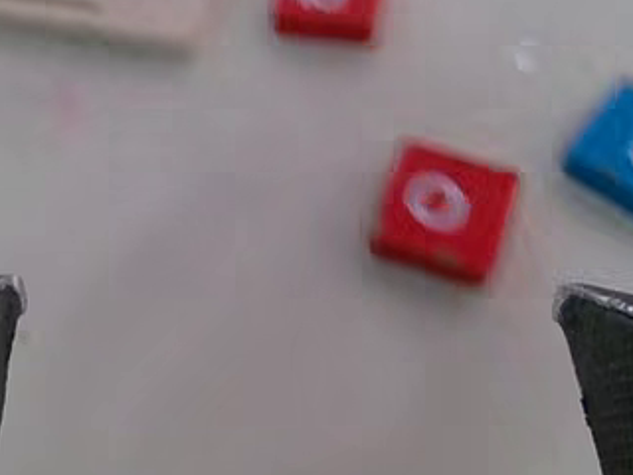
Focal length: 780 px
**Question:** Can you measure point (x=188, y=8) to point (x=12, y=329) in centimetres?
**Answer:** 16.2

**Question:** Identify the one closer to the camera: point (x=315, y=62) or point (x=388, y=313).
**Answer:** point (x=388, y=313)

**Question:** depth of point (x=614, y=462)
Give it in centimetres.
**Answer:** 9.3

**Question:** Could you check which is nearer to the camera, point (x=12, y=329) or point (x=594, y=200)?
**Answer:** point (x=12, y=329)

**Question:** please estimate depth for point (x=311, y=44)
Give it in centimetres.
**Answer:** 22.9

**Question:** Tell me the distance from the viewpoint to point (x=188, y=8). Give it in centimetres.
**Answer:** 23.6

